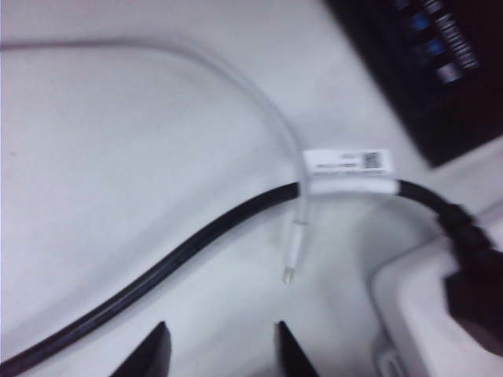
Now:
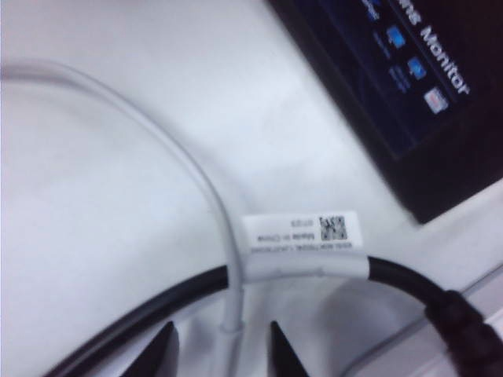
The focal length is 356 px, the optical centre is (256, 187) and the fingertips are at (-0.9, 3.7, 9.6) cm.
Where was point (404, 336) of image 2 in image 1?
[419, 246]
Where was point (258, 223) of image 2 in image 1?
[317, 155]
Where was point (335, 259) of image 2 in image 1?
[374, 179]
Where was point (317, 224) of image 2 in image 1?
[360, 156]
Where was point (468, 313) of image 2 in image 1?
[464, 218]
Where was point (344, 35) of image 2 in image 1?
[378, 20]
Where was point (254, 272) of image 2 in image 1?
[317, 187]
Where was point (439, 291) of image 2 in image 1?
[446, 204]
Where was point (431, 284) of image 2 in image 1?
[441, 200]
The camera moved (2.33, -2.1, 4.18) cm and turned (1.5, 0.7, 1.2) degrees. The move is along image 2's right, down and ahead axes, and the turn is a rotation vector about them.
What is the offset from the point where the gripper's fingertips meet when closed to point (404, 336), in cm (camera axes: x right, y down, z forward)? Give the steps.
Match in image 1: (419, 246)
Lens distortion: small
Without the rotation = (419, 246) rotated by (-1.5, -0.7, -1.2) degrees = (416, 252)
Disparity in y = 252 - 336 = -84 px
Pixels from centre = 252 - 187 = 65 px
Depth = (focal length · move down - pixels from centre · move ahead) / disparity = (356 · (-2.1) - 65 · 4.18) / (-84) = (-747.6 - 271.7) / (-84) = -1019.3 / (-84) = 12.1 cm
Right of the camera = (x - centre x) · depth / focal length = (404 - 256) · 12.1 / 356 = 5.0 cm
Down from the camera = (y - centre y) · depth / focal length = (336 - 187) · 12.1 / 356 = 5.1 cm
Offset = (right, down, depth) - fingertips = (5.0, 5.1, 12.1) - (-0.9, 3.7, 9.6) = (5.9, 1.4, 2.5) cm
Between the fingers? no
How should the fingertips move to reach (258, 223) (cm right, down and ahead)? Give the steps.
Match in image 1: (317, 155)
Lens distortion: small
Without the rotation = (317, 155) rotated by (-1.5, -0.7, -1.2) degrees = (312, 163)
Disparity in y = 163 - 223 = -60 px
Pixels from centre = 163 - 187 = -24 px
Depth = (focal length · move down - pixels from centre · move ahead) / disparity = (356 · (-2.1) - (-24) · 4.18) / (-60) = (-747.6 - (-100.32)) / (-60) = -647.28 / (-60) = 10.8 cm
Right of the camera = (x - centre x) · depth / focal length = (258 - 256) · 10.8 / 356 = 0.1 cm
Down from the camera = (y - centre y) · depth / focal length = (223 - 187) · 10.8 / 356 = 1.1 cm
Offset = (right, down, depth) - fingertips = (0.1, 1.1, 10.8) - (-0.9, 3.7, 9.6) = (1.0, -2.6, 1.2) cm
Between the fingers? no
